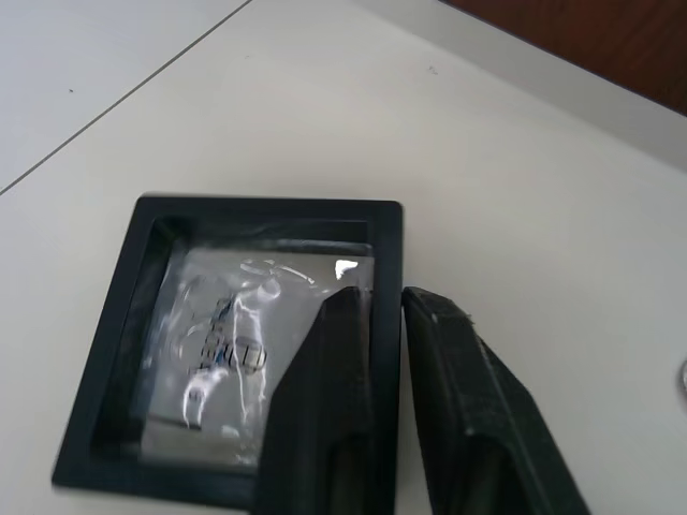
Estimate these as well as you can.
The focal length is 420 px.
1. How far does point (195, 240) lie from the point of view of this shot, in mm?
108 millimeters.
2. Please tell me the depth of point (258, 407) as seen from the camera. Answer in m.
0.091 meters.
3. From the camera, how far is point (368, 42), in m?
0.157 meters.
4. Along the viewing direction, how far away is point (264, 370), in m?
0.094 meters.
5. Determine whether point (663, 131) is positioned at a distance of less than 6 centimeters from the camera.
No.
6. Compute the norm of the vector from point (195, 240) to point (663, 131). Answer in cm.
14.3 centimeters.
